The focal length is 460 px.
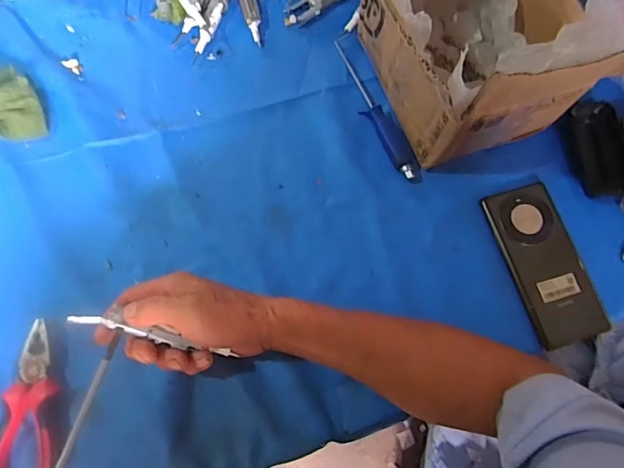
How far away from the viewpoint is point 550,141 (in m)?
0.505

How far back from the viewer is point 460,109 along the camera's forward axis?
39.4 centimetres

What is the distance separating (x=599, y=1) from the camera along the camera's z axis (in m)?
0.431

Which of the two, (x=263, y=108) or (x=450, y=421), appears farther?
(x=263, y=108)

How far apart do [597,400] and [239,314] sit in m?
0.273

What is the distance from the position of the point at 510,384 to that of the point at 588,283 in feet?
0.539

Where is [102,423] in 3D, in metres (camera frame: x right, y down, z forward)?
(-0.181, 0.164, 0.405)

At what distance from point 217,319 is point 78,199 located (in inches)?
8.71

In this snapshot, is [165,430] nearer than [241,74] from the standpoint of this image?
Yes

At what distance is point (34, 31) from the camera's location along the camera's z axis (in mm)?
529

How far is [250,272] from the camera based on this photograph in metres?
0.457

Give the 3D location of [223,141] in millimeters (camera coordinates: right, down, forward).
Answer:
(-95, -99, 499)

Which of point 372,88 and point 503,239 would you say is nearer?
point 503,239

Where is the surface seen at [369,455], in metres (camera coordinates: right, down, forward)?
(0.122, 0.472, 0.982)

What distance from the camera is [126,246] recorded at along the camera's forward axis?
1.511ft

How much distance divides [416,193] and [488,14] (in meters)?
0.223

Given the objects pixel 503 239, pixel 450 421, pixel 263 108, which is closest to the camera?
pixel 450 421

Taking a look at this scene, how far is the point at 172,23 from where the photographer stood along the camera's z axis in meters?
0.538

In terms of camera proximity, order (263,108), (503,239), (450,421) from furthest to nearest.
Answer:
(263,108) > (503,239) > (450,421)

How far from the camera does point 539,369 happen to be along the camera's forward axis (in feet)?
1.212

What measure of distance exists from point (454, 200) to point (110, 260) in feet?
1.162

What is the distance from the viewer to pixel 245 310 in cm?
37.1

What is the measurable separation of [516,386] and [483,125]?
0.228m
